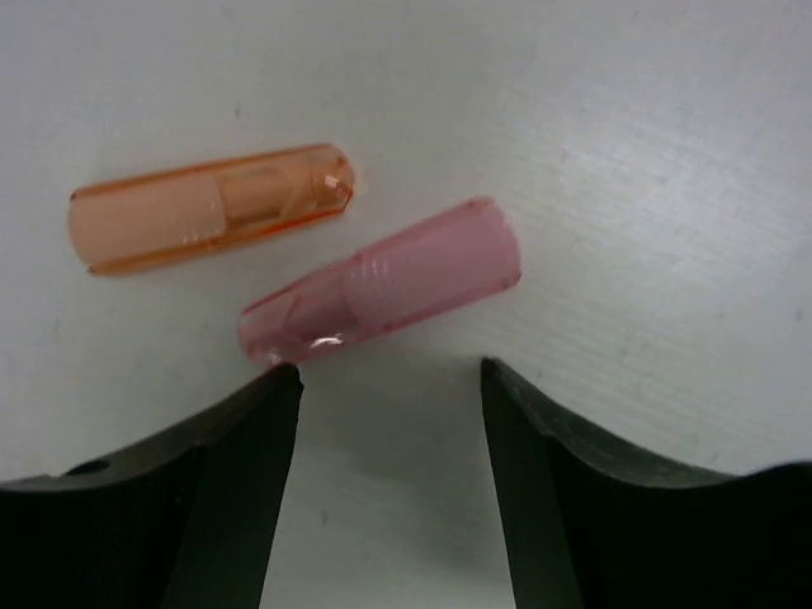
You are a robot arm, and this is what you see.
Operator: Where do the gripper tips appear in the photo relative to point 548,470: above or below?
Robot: above
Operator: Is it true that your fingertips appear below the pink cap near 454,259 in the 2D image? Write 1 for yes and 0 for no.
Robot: 1
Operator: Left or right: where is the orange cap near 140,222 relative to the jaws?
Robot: left
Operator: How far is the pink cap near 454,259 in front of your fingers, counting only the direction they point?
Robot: approximately 0.6 in
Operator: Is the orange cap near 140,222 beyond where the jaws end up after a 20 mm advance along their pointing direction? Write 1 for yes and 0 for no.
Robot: 1
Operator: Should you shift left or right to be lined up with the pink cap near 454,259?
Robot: right
